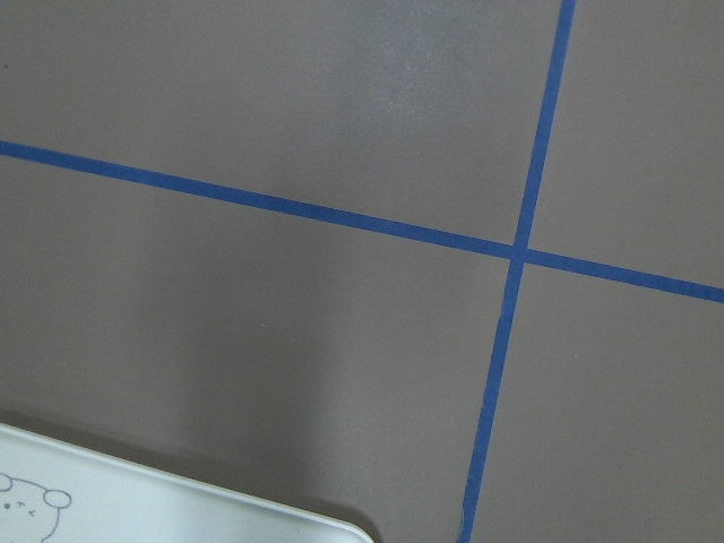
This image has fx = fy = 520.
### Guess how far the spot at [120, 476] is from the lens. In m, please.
~0.354 m

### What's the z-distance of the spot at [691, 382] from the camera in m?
~0.367 m

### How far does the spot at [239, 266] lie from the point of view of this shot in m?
~0.364 m

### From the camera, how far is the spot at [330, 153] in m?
~0.367 m

